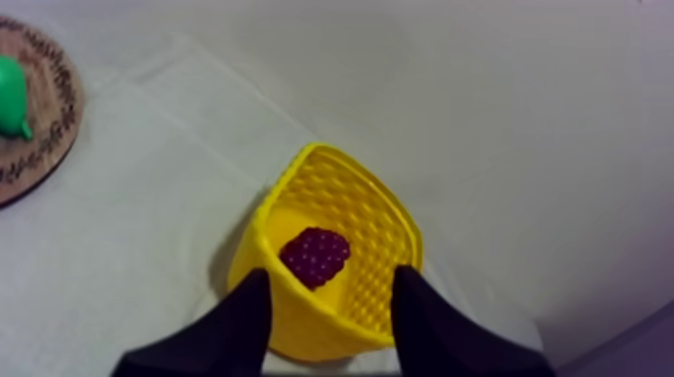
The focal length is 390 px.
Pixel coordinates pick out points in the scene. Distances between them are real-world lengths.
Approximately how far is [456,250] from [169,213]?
0.536 m

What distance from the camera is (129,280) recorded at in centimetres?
29.0

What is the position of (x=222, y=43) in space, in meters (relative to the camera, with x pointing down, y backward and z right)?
(-0.239, -0.585, -0.207)

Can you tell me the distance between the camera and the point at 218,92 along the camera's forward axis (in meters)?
0.532

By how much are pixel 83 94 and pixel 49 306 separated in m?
0.243

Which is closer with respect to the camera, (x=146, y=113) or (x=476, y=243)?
(x=146, y=113)

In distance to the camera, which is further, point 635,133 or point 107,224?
point 635,133

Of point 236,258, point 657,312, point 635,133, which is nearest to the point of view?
point 236,258

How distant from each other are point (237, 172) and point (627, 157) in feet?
2.168

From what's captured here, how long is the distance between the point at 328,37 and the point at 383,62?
9.4 centimetres

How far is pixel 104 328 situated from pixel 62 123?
211mm

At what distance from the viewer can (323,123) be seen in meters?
0.643

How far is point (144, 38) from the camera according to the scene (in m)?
0.494

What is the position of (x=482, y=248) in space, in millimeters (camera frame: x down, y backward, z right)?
(116, -729, 264)

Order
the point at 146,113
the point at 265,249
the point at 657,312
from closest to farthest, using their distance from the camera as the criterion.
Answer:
the point at 265,249 → the point at 146,113 → the point at 657,312

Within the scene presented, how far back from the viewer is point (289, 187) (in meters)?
0.452

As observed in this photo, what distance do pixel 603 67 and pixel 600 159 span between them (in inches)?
6.80

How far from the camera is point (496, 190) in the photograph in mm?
666

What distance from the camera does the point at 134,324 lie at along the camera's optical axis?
0.270 m

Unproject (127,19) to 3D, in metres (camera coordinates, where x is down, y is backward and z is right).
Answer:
(-0.263, -0.491, -0.340)

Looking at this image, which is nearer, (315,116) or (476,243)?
(315,116)

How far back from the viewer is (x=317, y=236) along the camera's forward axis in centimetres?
41.4

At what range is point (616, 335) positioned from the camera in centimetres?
78.1
